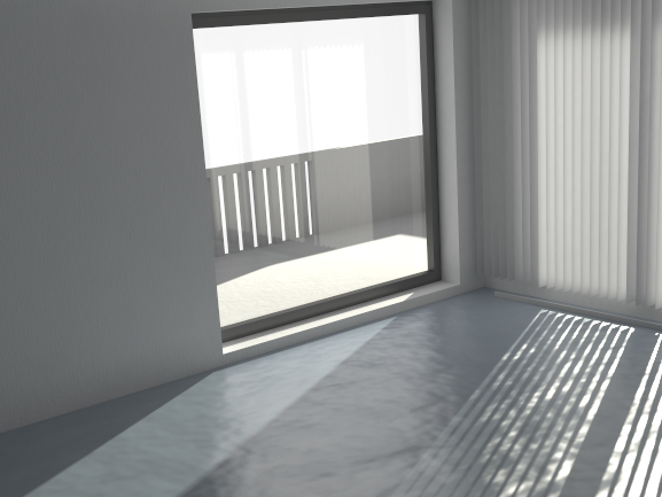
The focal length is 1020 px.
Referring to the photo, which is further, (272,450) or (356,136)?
(356,136)

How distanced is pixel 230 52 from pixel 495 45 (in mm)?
2793

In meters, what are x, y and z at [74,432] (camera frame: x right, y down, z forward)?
(-1.92, 1.37, 7.48)

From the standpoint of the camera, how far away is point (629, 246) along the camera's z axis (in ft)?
30.4

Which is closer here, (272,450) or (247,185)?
(272,450)

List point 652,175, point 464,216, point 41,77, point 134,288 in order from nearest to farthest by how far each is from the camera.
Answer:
point 41,77
point 134,288
point 652,175
point 464,216

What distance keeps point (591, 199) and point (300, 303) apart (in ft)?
9.43

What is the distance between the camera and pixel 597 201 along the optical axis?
952 centimetres

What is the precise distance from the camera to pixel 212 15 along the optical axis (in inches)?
340

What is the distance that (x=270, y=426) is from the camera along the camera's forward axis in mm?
7365

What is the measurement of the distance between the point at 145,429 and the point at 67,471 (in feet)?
2.60

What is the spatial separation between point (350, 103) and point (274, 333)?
232cm

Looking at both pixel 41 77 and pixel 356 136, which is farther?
pixel 356 136

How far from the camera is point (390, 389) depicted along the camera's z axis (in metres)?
7.97

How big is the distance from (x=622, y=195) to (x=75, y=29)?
494 centimetres

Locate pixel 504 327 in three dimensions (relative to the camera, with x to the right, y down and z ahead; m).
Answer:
(1.60, 0.73, 9.41)

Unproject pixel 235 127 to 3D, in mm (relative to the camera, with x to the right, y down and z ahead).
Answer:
(-839, -1055, 9002)

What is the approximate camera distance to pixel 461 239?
34.7 ft

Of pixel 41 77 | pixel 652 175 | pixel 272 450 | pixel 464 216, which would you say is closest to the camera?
pixel 272 450

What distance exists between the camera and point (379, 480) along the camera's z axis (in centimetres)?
637

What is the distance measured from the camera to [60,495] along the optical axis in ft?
21.1

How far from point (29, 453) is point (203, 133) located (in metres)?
3.14

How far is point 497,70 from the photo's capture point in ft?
33.0
